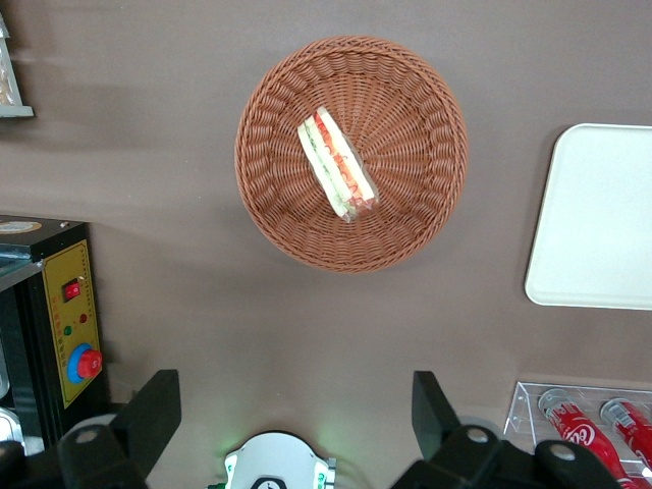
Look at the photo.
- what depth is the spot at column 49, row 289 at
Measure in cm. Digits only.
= 50.8
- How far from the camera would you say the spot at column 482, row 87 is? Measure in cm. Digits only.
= 51.9
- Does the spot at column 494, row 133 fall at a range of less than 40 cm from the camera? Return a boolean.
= False
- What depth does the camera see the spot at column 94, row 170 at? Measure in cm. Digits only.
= 56.7
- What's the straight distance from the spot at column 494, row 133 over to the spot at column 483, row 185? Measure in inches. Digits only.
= 2.8
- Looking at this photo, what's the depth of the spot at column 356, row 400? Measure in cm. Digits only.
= 67.9
